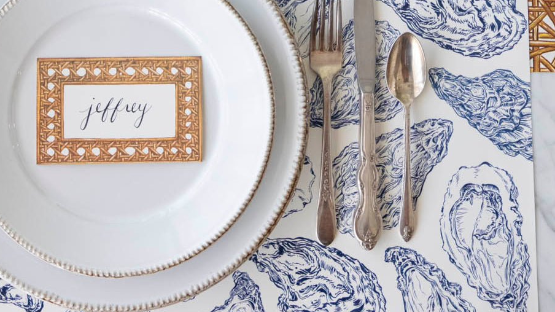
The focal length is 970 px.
Distance (the oyster print placemat seen at column 444, row 133, the silver fork seen at column 325, row 72)	0.101 m
the silver spoon z distance from camera	0.701 m
depth to the oyster print placemat	0.711 m
Distance (the spot at column 511, row 15, the silver spoon seen at column 406, row 93)	0.101 m
the silver fork camera distance	0.697 m
the spot at column 169, row 120 z-depth	0.691 m
